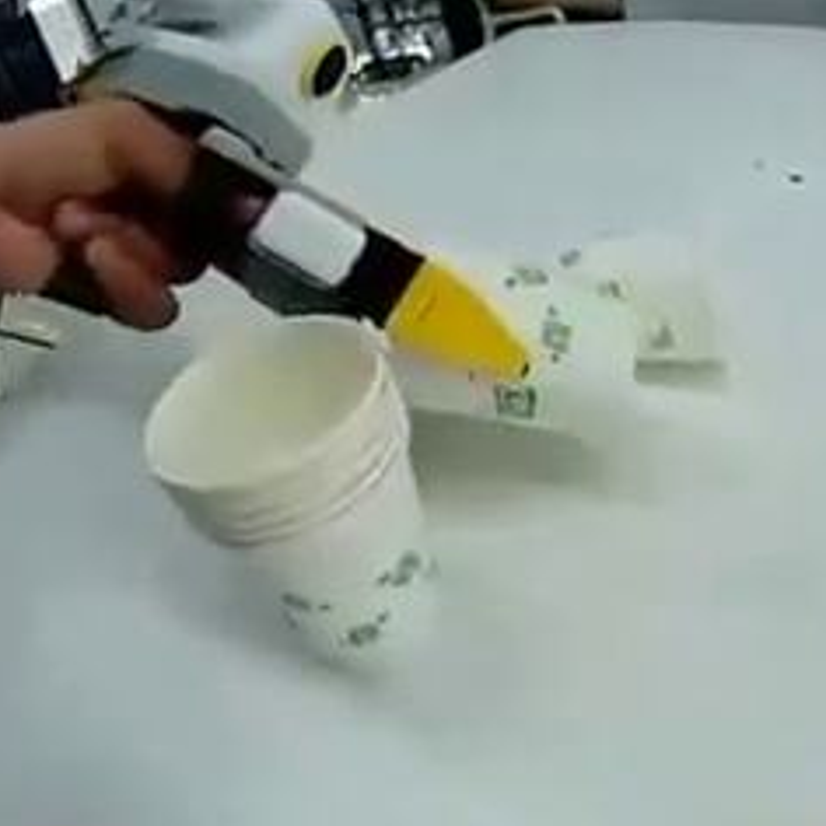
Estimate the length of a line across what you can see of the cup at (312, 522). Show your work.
Physical size ≈ 12.0 cm
Endpoints: (238, 336), (369, 664)
Apparent size = √((369 − 238)² + (664 − 336)²) = 353 px
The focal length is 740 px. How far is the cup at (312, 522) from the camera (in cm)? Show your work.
Distance from the camera = focal length × physical size / apparent size = 740 × 12.0 / 353 = 25.2 cm
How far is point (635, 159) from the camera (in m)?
0.516
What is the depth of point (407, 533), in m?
0.228
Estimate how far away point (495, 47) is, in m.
0.943
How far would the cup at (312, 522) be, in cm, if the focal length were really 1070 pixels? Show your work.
Distance from the camera = focal length × physical size / apparent size = 1070 × 12.0 / 353 = 36.4 cm
